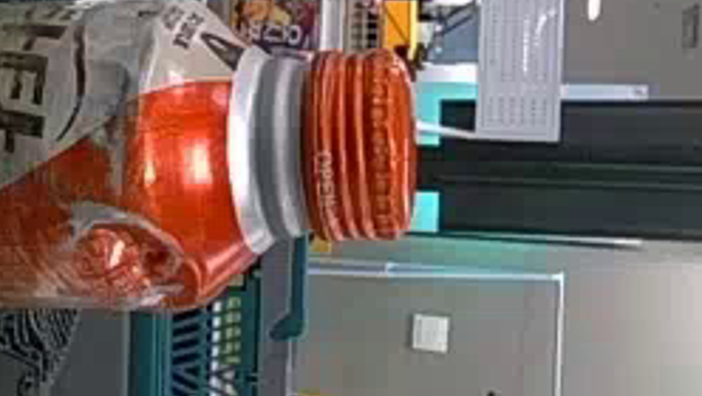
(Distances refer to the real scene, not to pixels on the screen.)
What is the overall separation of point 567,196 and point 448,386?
1071 millimetres

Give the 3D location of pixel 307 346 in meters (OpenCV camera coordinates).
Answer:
(-0.174, 0.571, 2.399)

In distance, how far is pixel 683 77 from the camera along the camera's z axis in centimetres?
380.4

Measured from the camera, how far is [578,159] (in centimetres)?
146.3

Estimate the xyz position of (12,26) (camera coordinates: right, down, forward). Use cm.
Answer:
(-6.4, -3.2, 11.0)

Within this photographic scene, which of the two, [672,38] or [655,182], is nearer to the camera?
[655,182]

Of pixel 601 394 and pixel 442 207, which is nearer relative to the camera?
pixel 442 207

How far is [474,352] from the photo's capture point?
2297 millimetres

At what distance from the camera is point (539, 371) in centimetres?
226.2

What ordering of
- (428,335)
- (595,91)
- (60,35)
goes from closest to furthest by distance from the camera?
(60,35)
(595,91)
(428,335)

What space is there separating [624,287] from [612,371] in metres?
0.301

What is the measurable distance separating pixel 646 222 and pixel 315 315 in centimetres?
126.6

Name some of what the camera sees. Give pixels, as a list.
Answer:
- orange-and-white bottle [176,148]

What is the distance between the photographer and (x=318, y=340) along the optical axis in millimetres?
2390

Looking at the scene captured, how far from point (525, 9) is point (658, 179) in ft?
1.628

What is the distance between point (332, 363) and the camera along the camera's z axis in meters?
2.384

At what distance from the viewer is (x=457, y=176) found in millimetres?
1494

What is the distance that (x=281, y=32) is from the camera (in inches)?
59.43
